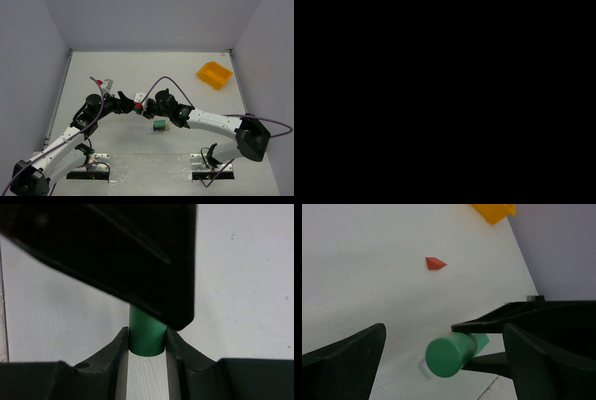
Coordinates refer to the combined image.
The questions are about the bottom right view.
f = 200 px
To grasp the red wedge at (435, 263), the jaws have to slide left.
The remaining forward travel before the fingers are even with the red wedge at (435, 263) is 25.1 cm.
